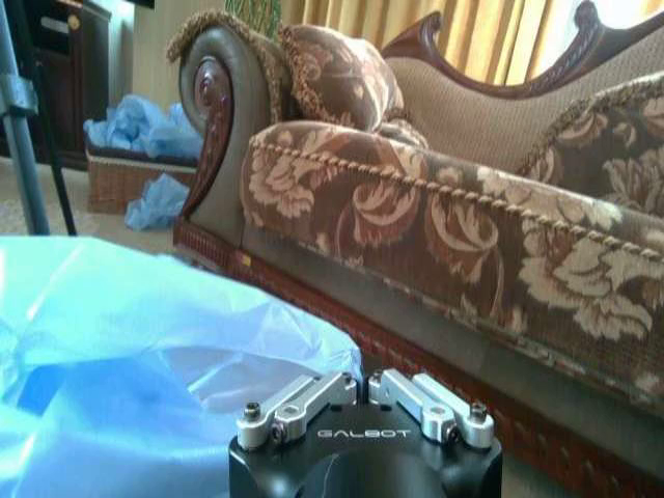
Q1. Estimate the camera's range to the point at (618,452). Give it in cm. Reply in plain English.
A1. The estimated depth of the point at (618,452) from the camera is 61.8 cm.

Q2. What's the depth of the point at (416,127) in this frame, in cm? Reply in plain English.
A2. The point at (416,127) sits 147.4 cm from the camera.

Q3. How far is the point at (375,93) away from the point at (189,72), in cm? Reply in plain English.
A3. In the real scene, the point at (375,93) and the point at (189,72) are separated by 54.1 cm, point to point.

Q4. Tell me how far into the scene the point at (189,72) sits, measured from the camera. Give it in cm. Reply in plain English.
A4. Along the camera's viewing axis, the point at (189,72) is 94.5 cm out.

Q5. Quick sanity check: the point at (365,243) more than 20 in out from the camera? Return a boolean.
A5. true

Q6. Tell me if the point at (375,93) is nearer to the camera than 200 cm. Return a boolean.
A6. true

